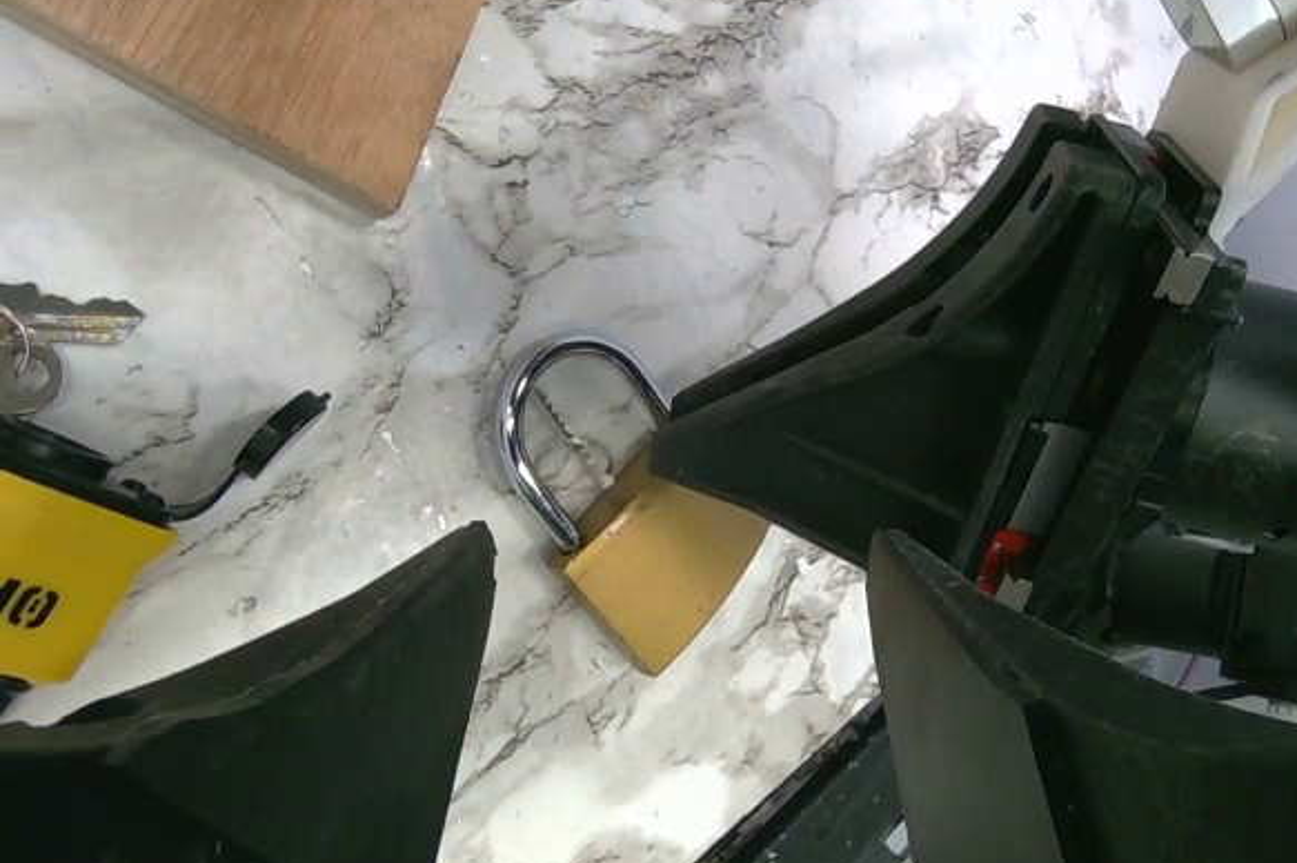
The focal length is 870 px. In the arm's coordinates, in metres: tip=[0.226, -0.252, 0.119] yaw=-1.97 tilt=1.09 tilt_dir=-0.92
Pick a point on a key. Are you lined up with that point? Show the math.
Key: pixel (101, 321)
Going straight down, the gripper lands at: (415, 515)
Gap right in the picture: about -0.068 m
Gap up in the picture: about 0.044 m
Picture right, in the arm's axes = (cos(yaw), sin(yaw)) = (cos(-1.97), sin(-1.97)) = (-0.389, -0.921)
Picture up, in the arm's axes = (-sin(yaw), cos(yaw)) = (0.921, -0.389)
Move = gap right * picture right + gap up * picture up = -0.068 * (-0.389, -0.921) + 0.044 * (0.921, -0.389) = (0.067, 0.046) m
Goal = tip + move = (0.226, -0.252) + (0.067, 0.046) = (0.293, -0.206) m
Length of the move = sqrt(0.067^2 + 0.046^2) = 0.081 m
Lined up (within 0.02 m)? 0.081 >= 0.02, so no
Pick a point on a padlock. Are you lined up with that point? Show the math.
Padlock: pixel (655, 554)
Going straight down, the gripper lands at: (415, 515)
Gap right in the picture: about 0.066 m
Gap up in the picture: about -0.015 m
Picture right, in the arm's axes = (cos(yaw), sin(yaw)) = (cos(-1.97), sin(-1.97)) = (-0.389, -0.921)
Picture up, in the arm's axes = (-sin(yaw), cos(yaw)) = (0.921, -0.389)
Move = gap right * picture right + gap up * picture up = 0.066 * (-0.389, -0.921) + (-0.015) * (0.921, -0.389) = (-0.039, -0.055) m
Goal = tip + move = (0.226, -0.252) + (-0.039, -0.055) = (0.187, -0.307) m
Length of the move = sqrt((-0.039)^2 + (-0.055)^2) = 0.067 m
Lined up (within 0.02 m)? 0.067 >= 0.02, so no
